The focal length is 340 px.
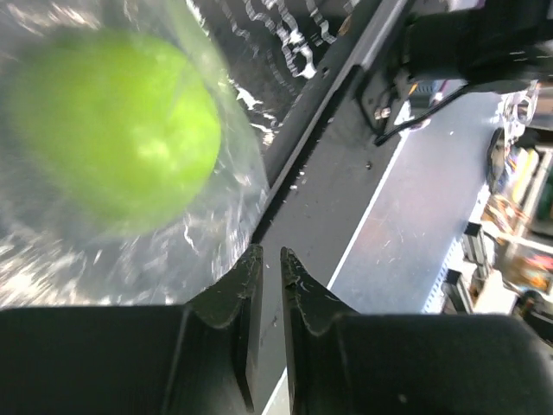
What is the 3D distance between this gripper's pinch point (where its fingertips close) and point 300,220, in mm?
157

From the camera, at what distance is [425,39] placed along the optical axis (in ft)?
1.056

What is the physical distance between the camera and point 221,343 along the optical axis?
0.048 m

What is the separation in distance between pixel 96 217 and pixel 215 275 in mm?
99

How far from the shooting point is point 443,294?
688 mm

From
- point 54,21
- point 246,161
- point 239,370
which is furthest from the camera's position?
point 246,161

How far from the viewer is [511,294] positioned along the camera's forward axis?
84.9cm

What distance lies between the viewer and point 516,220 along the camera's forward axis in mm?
3275

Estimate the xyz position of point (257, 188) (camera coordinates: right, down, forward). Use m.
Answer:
(-0.016, -0.017, 0.265)

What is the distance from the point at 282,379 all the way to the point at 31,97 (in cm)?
31.5

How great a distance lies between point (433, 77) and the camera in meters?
0.337

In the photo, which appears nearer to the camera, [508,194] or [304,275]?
[304,275]

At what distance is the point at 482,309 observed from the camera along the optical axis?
854 mm

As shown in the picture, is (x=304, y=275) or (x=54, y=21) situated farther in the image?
(x=54, y=21)

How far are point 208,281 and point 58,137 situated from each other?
0.451 ft

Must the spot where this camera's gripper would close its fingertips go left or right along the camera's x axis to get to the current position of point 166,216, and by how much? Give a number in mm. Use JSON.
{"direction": "left", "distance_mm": 68}

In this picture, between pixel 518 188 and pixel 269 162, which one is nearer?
pixel 269 162

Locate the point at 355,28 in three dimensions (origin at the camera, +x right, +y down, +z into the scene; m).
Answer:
(0.071, -0.168, 0.307)

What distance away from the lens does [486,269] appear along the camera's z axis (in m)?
0.811

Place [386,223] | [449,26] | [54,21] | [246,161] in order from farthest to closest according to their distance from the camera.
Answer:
[386,223] > [449,26] > [246,161] > [54,21]

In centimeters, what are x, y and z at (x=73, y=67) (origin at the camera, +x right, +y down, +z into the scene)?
(-9.7, -6.8, 15.8)

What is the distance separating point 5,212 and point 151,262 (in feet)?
0.267

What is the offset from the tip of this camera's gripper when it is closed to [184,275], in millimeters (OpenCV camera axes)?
(-63, 26, 84)

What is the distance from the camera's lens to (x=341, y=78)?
0.315 meters

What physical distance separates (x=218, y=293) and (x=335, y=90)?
26.8 centimetres

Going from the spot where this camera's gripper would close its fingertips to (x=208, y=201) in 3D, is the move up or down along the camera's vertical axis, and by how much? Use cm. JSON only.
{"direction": "up", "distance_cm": 2.5}

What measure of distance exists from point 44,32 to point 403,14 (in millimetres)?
321
